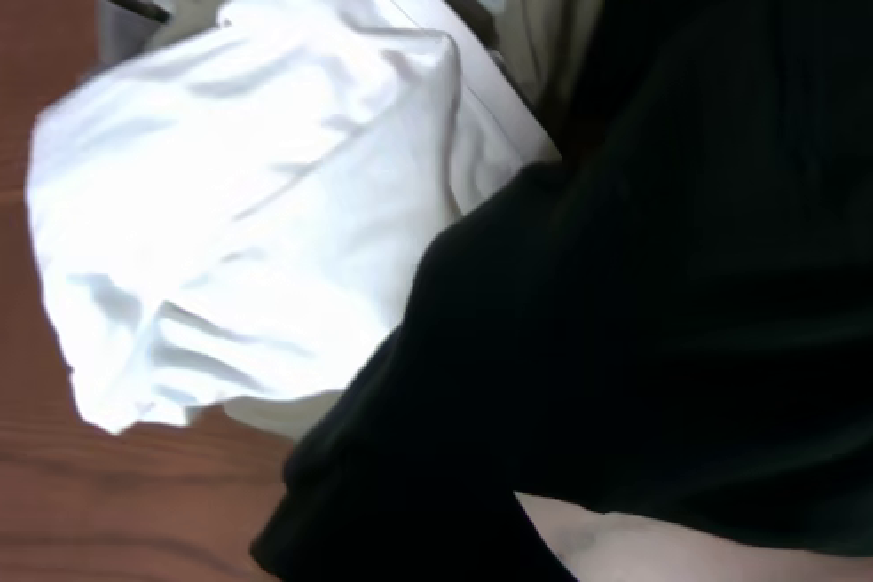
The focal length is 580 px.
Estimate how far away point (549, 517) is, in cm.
31.6
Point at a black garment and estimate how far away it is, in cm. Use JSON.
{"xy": [692, 350], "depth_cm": 26.3}
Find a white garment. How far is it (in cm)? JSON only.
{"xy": [259, 164], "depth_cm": 26.4}
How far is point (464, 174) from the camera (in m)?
0.24
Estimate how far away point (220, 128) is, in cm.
26.1
